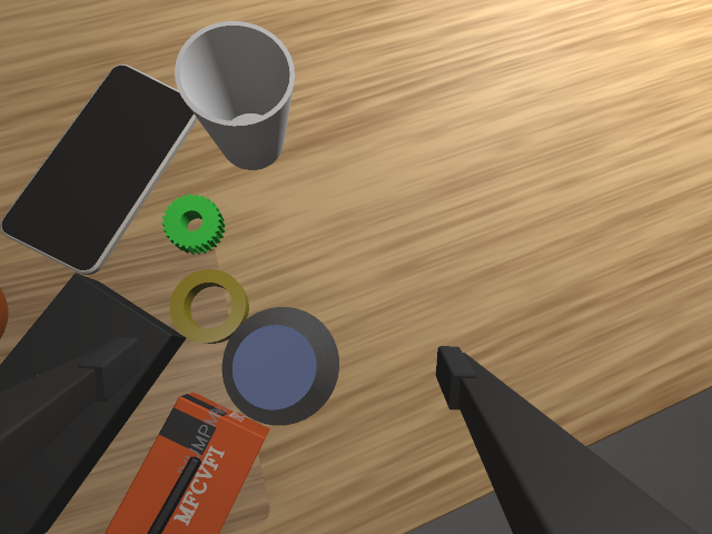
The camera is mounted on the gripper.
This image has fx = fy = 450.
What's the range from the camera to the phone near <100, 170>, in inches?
The phone near <100, 170> sits about 12.8 inches away.
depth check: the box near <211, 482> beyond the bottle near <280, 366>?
Yes
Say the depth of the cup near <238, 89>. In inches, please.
It's 12.8 inches away.
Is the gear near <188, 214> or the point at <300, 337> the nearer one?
That's the point at <300, 337>.
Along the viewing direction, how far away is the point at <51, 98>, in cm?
Roughly 34.2 centimetres.
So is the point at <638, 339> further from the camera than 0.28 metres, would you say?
Yes
